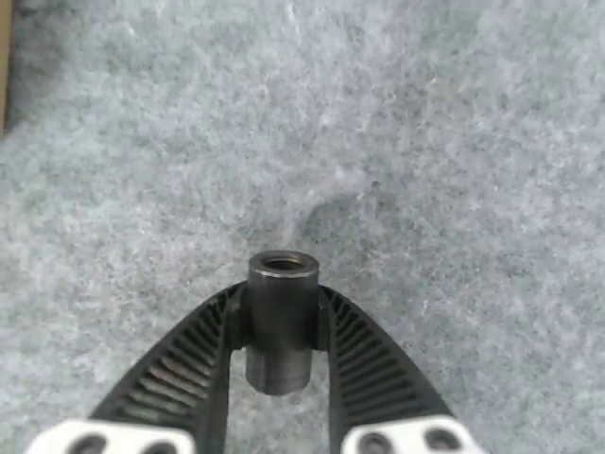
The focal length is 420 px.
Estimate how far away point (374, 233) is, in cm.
13.6
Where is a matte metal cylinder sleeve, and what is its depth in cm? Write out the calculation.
Pixel: (282, 290)
Opposite edges: (282, 251), (282, 393)
Apparent span = 393 - 251 = 142 px
Actual span ≈ 3.8 cm
Depth = focal length · actual span / apparent span = 420 · 3.8 / 142 = 11.2 cm
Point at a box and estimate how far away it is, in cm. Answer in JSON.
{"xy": [3, 63], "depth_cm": 11.9}
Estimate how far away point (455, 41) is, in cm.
13.8
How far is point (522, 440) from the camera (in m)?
0.140
